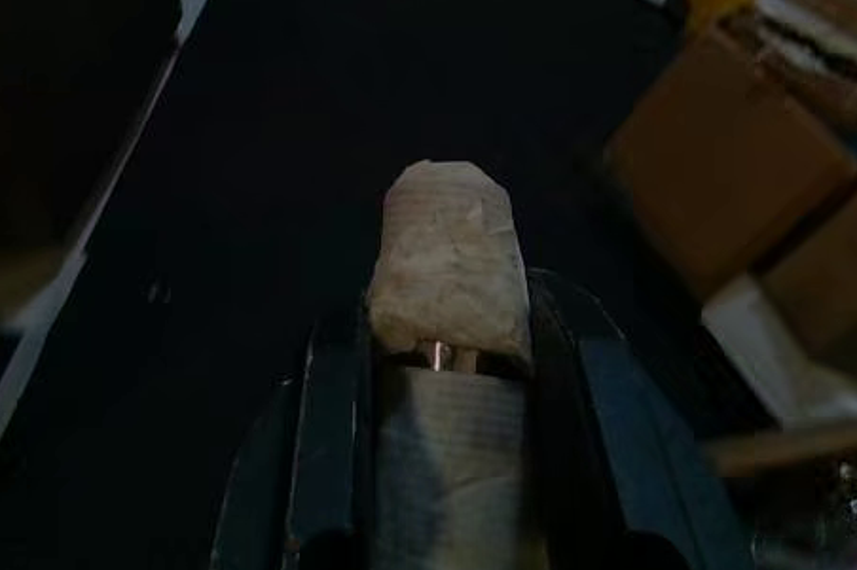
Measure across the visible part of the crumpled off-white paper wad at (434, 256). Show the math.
Real span ≈ 1.9 cm
Edge pixels: (379, 253), (521, 263)
Apparent span = √((521 − 379)² + (263 − 253)²) = 142 px
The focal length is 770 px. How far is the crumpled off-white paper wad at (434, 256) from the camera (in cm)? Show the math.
Distance = focal length × real span / apparent span = 770 × 1.9 / 142 = 10.3 cm
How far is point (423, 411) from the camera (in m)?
0.087
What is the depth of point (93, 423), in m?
0.837
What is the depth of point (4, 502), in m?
0.778
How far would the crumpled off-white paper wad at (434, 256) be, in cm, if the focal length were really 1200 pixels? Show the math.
Distance = focal length × real span / apparent span = 1200 × 1.9 / 142 = 16.1 cm
